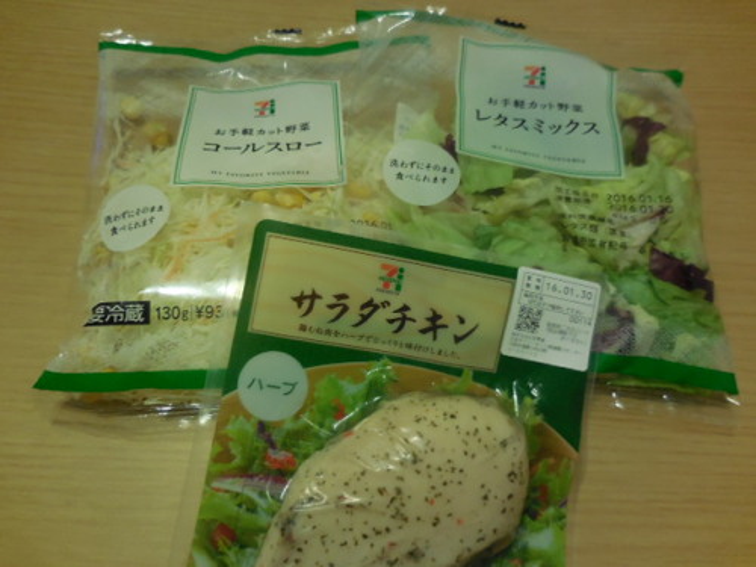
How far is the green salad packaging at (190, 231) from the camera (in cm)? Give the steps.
Opposite edges: (239, 48), (171, 408)
Actual size: about 17.2 cm
Apparent size = sqrt((239 - 171)^2 + (408 - 48)^2) = 366 px
Focal length: about 550 px
Depth = focal length * actual size / apparent size = 550 * 17.2 / 366 = 25.8 cm
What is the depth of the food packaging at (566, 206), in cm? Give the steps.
Opposite edges: (345, 203), (701, 203)
Actual size: about 16.4 cm
Apparent size = 701 - 345 = 356 px
Depth = focal length * actual size / apparent size = 550 * 16.4 / 356 = 25.3 cm
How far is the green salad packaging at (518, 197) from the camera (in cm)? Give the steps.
Opposite edges: (344, 200), (701, 200)
Actual size: about 16.4 cm
Apparent size = 701 - 344 = 357 px
Depth = focal length * actual size / apparent size = 550 * 16.4 / 357 = 25.3 cm
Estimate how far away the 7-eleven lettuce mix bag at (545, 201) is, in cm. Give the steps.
Opposite edges: (345, 201), (700, 201)
Actual size: about 16.3 cm
Apparent size = 700 - 345 = 355 px
Depth = focal length * actual size / apparent size = 550 * 16.3 / 355 = 25.3 cm
